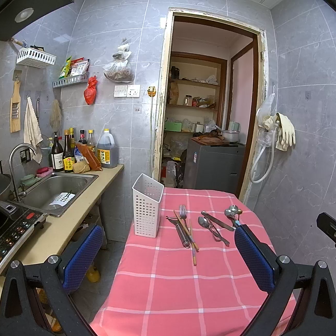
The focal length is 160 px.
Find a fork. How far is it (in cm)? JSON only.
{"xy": [183, 210], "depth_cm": 61.9}
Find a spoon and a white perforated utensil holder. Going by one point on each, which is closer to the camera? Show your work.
Spoon: at (203, 222), depth ~ 55.3 cm
White perforated utensil holder: at (146, 206), depth ~ 43.2 cm
Comparison: 43.2 < 55.3
Closer: white perforated utensil holder
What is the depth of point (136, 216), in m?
0.449
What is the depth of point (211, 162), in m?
1.438
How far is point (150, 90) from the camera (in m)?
0.861
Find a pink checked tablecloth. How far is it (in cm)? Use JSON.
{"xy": [183, 284], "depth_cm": 30.7}
